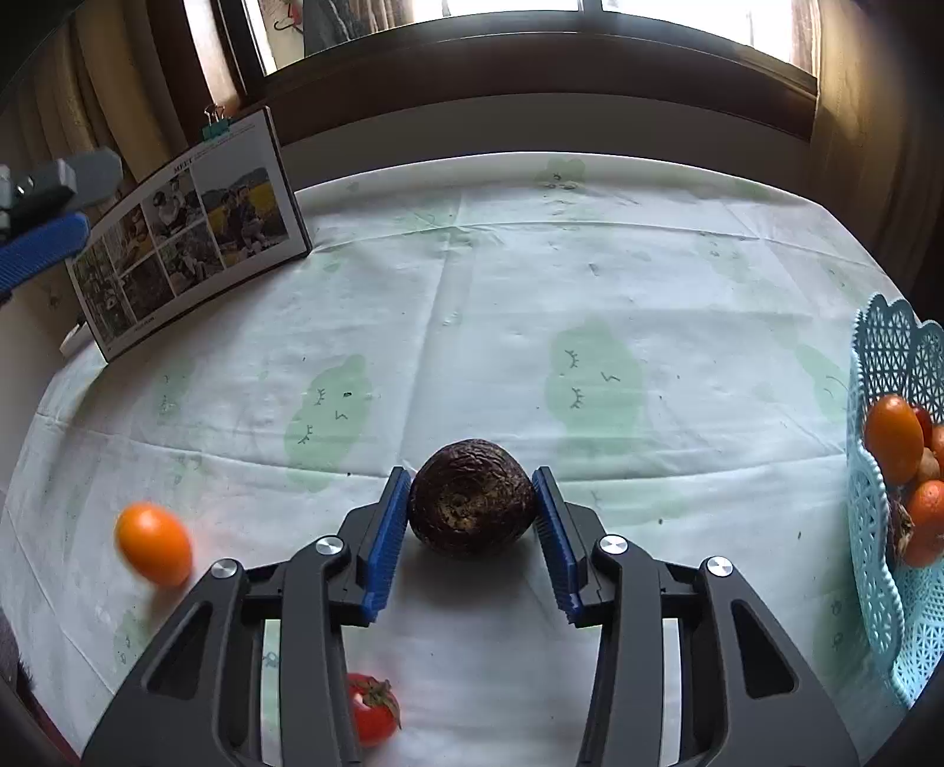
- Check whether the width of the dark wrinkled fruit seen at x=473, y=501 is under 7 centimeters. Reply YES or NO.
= YES
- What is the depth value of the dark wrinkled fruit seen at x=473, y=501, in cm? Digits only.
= 11
